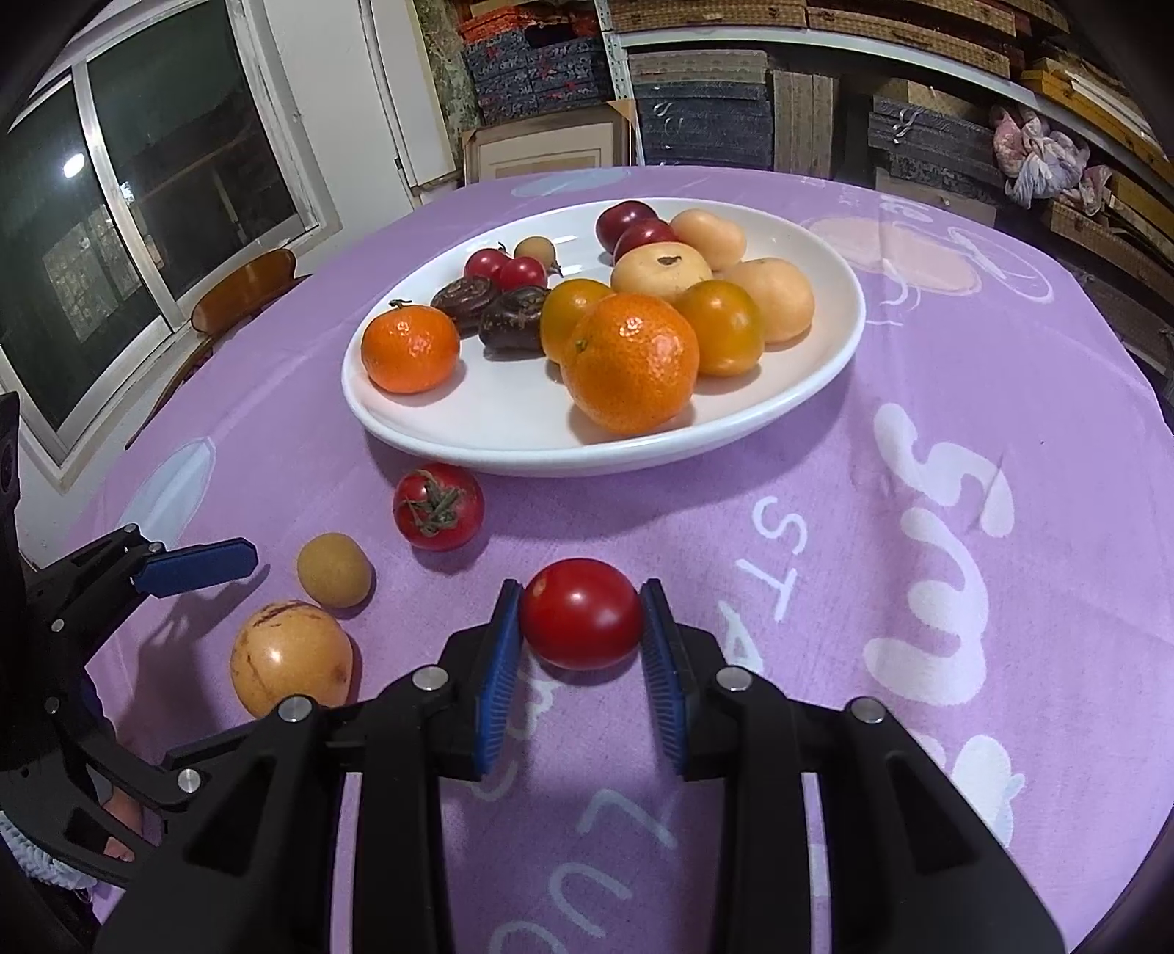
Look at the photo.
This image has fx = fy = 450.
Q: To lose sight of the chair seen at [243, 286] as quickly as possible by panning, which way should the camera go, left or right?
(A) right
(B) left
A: (A) right
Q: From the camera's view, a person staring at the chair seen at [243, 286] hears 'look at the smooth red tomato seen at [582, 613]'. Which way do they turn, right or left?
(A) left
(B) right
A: (B) right
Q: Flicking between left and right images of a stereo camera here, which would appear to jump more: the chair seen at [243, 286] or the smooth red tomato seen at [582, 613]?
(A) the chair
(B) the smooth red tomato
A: (B) the smooth red tomato
